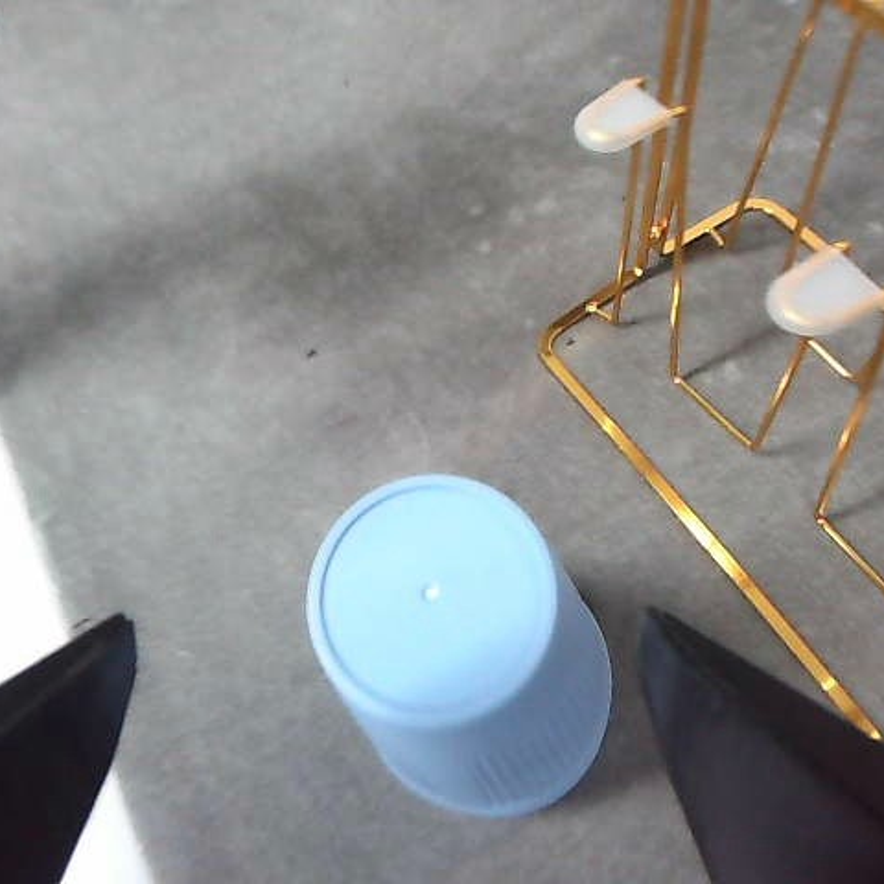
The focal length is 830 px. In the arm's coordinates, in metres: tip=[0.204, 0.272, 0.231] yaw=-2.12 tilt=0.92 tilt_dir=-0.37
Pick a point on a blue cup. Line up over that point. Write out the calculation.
Blue cup: at (455, 636)
Going straight down, the gripper lands at: (464, 733)
Offset right in the picture ~ 0.001 m
Offset up in the picture ~ 0.018 m
Picture right, in the arm's axes = (cos(yaw), sin(yaw)) = (cos(-2.12), sin(-2.12)) = (-0.522, -0.853)
Picture up, in the arm's axes = (-sin(yaw), cos(yaw)) = (0.853, -0.522)
Move = offset right * picture right + offset up * picture up = 0.001 * (-0.522, -0.853) + 0.018 * (0.853, -0.522) = (0.015, -0.010) m
Target = tip + move = (0.204, 0.272) + (0.015, -0.010) = (0.219, 0.262) m
Distance to move = sqrt(0.015**2 + (-0.010)**2) = 0.018 m
Lined up already (within 0.02 m)? 0.018 < 0.02, so yes
